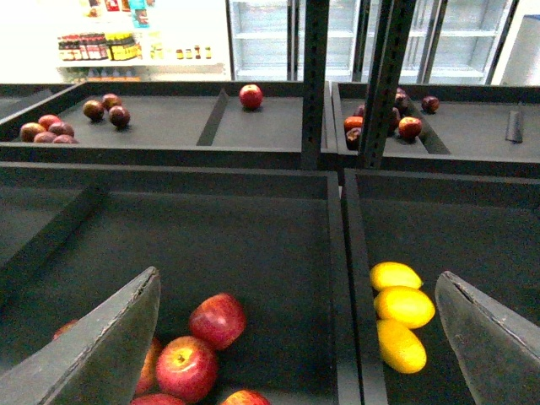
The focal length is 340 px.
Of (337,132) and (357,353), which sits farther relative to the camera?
(337,132)

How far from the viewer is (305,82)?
76.7 centimetres

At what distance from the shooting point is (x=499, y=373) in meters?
0.077

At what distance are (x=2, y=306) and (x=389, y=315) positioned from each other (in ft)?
2.233

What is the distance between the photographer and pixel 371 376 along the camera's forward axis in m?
0.412

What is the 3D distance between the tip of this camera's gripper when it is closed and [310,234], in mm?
644

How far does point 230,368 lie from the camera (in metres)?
0.484

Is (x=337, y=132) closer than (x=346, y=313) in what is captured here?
No

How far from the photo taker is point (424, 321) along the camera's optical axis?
516 millimetres

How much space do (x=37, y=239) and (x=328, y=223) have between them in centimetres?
61.1

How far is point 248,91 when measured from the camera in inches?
56.94

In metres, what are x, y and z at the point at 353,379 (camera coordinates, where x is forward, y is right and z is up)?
(0.413, 0.103, -0.214)

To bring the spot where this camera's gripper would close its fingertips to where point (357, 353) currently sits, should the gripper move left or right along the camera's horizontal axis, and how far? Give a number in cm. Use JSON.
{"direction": "right", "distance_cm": 11.0}

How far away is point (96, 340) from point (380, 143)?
2.749ft

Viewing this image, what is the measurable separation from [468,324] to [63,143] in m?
1.297

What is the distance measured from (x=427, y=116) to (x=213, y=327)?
4.129 feet

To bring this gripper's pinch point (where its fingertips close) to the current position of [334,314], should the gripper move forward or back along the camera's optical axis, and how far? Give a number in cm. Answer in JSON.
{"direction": "forward", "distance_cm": 39.9}

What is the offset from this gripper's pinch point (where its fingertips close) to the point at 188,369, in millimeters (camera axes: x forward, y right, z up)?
(320, -111, -183)

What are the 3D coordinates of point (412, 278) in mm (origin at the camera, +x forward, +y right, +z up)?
(575, 244, -124)

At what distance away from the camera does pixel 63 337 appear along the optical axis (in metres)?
0.069

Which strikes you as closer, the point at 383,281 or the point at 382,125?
the point at 383,281

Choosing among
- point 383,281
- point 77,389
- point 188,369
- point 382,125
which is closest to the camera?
point 77,389

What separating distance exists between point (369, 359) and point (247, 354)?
179mm

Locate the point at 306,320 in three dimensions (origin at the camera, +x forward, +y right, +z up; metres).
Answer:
(0.553, 0.060, -0.187)

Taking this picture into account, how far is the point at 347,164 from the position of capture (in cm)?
92.3

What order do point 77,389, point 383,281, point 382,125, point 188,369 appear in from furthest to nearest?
point 382,125 > point 383,281 > point 188,369 > point 77,389

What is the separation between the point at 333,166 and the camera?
932 millimetres
